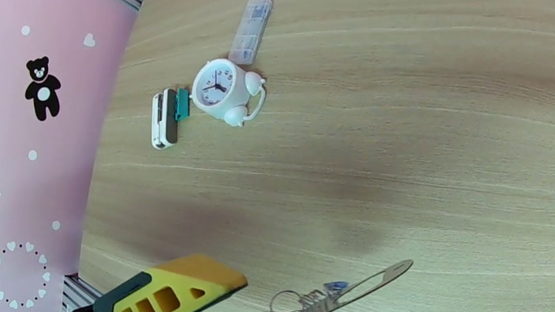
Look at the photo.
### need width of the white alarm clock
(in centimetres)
8.2 centimetres

